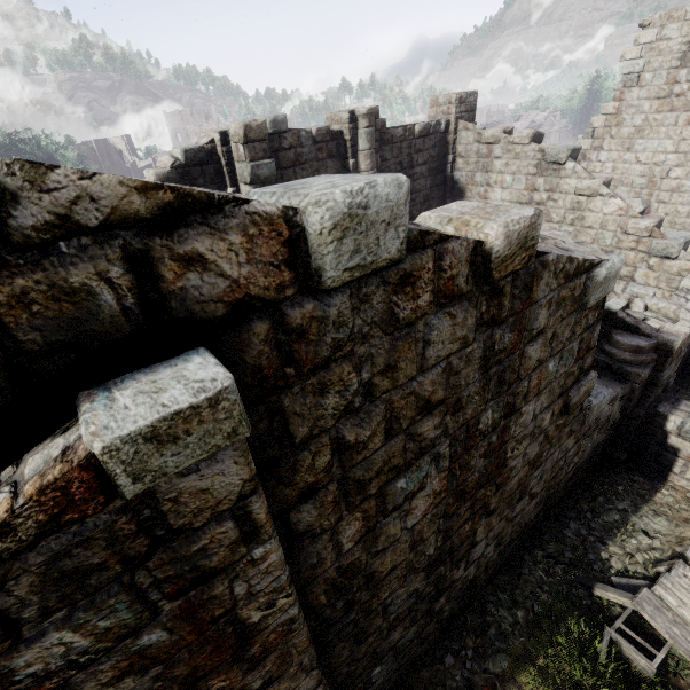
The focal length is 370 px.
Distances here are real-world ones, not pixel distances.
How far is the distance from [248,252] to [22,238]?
0.73m

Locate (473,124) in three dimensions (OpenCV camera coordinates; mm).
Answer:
(4769, -8178, 13741)

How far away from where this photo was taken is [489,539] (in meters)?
5.66

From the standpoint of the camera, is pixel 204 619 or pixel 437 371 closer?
pixel 204 619

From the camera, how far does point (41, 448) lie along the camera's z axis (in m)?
1.17

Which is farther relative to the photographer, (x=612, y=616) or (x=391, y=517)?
(x=612, y=616)

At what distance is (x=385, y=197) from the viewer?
5.91 ft

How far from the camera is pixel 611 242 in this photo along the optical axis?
38.3ft

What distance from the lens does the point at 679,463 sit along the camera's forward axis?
8.02m

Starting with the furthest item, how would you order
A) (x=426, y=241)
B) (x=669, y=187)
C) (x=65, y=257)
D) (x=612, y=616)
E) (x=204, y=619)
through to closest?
1. (x=669, y=187)
2. (x=612, y=616)
3. (x=426, y=241)
4. (x=204, y=619)
5. (x=65, y=257)

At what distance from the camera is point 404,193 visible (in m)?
1.87

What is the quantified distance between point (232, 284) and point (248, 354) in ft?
1.16

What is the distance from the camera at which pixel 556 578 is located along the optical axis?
681 centimetres

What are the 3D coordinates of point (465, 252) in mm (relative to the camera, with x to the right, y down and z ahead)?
(815, -623, 2502)

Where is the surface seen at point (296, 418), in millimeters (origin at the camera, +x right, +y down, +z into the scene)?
(-282, 425, 2100)

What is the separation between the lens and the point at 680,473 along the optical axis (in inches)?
318

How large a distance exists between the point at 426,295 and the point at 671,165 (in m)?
16.9

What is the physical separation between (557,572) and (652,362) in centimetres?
442

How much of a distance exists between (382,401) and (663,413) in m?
8.40

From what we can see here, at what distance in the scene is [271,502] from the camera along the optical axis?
7.35ft

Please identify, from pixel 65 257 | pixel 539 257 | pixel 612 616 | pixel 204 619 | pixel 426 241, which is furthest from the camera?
pixel 612 616

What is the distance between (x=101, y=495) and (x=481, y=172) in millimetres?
15981
